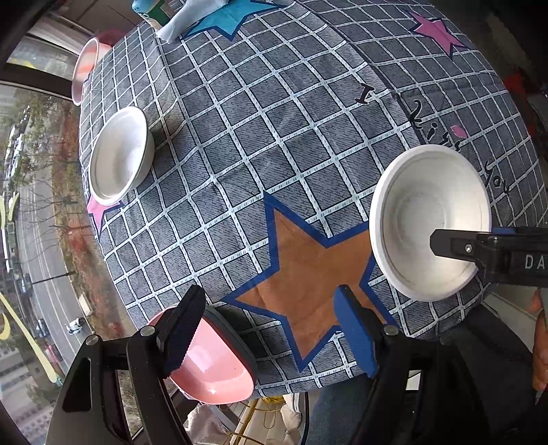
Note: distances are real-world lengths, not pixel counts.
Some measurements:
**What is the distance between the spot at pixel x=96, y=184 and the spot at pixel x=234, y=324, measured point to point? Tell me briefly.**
roughly 0.272 m

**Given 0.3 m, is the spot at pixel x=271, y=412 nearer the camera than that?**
no

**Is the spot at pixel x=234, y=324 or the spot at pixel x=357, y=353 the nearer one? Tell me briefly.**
Should be the spot at pixel x=357, y=353.

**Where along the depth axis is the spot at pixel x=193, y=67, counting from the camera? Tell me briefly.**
0.216 m or so.

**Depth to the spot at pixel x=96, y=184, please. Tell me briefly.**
0.219 m or so.

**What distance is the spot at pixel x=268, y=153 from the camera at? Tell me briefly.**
Maybe 0.205 m.

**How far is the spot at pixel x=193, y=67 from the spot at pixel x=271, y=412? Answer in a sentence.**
It's about 1.185 m.

